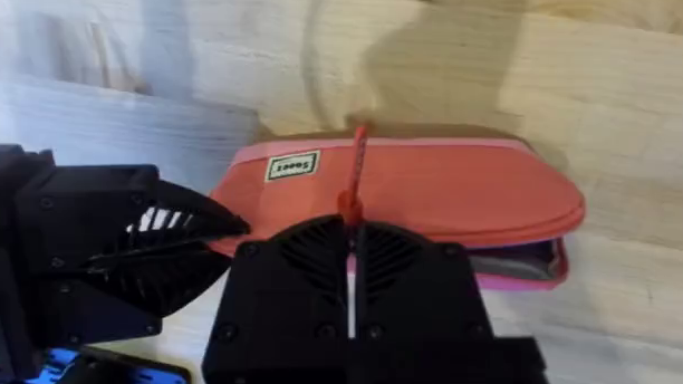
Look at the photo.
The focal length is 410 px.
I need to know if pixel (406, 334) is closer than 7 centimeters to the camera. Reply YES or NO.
NO
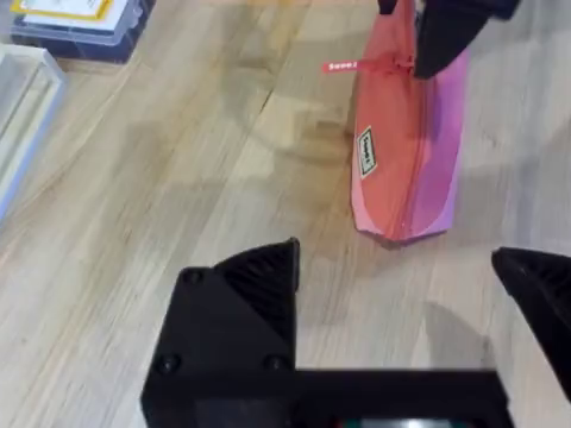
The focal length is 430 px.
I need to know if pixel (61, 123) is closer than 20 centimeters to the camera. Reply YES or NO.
NO
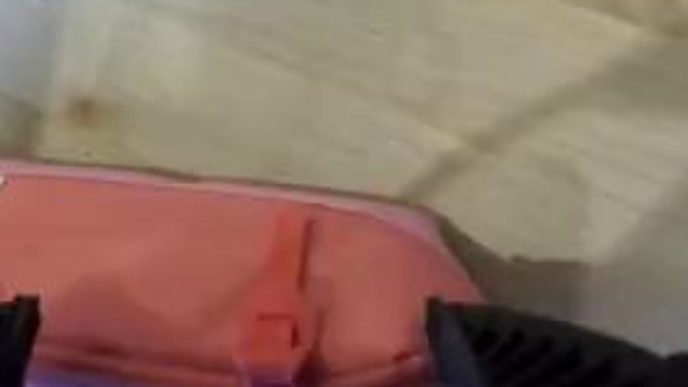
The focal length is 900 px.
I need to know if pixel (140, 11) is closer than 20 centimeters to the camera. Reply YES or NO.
NO
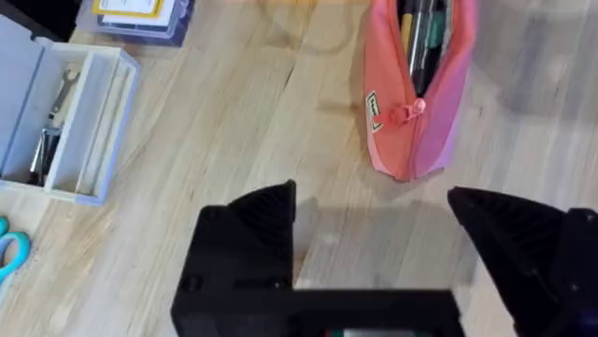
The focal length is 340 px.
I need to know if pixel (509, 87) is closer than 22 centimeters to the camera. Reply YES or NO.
NO
